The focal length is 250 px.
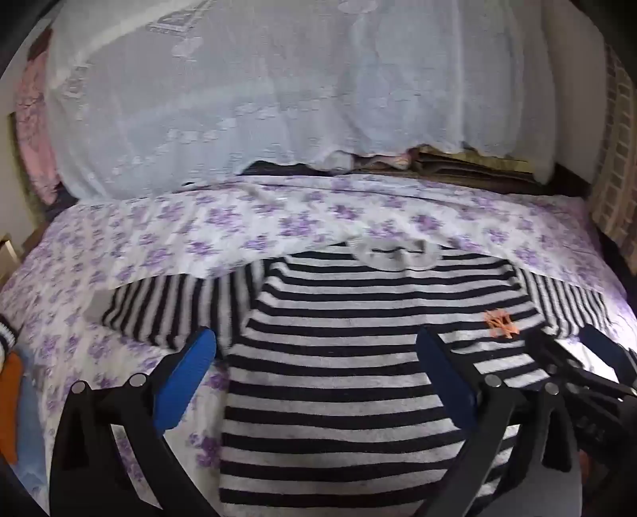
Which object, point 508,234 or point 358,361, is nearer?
point 358,361

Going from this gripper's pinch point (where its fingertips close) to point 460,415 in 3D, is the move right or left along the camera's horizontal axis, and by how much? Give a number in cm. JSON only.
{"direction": "right", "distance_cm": 4.8}

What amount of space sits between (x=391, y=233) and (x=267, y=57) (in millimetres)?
516

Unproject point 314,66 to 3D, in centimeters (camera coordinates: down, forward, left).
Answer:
(-46.7, 44.8, 0.2)

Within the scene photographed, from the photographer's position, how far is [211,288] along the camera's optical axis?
12.86 inches

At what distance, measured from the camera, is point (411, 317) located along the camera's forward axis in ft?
0.90

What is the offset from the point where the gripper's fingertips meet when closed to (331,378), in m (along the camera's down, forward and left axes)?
(0.080, 0.092, -0.016)

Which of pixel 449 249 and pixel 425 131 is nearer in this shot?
pixel 449 249

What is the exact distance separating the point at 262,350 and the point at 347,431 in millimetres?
122

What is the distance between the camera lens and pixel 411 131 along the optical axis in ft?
1.67

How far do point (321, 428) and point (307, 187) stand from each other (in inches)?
17.83

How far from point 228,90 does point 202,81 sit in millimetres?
81

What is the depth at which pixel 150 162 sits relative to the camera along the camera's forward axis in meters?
0.58

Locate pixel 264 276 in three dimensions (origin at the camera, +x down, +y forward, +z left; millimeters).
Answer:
(20, 328, 69)

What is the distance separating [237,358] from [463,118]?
679 millimetres

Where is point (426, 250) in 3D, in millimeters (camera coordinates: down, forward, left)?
(-19, 375, -183)

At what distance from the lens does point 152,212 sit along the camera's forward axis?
1.641 ft

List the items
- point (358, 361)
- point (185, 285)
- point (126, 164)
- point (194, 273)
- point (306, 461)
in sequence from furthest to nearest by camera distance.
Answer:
point (126, 164) > point (194, 273) > point (185, 285) > point (358, 361) > point (306, 461)

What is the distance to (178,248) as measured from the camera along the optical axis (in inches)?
15.35

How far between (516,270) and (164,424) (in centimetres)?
46.6

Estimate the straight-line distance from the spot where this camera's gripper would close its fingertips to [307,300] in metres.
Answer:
0.18

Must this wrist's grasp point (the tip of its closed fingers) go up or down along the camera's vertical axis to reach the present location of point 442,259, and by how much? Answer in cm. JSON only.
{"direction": "up", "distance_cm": 3.8}

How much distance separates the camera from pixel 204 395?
8.28 inches

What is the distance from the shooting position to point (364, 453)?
6.12 inches

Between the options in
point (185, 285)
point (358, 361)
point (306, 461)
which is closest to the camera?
point (306, 461)

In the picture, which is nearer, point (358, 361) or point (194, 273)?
point (358, 361)

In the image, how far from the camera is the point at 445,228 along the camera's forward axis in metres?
0.40
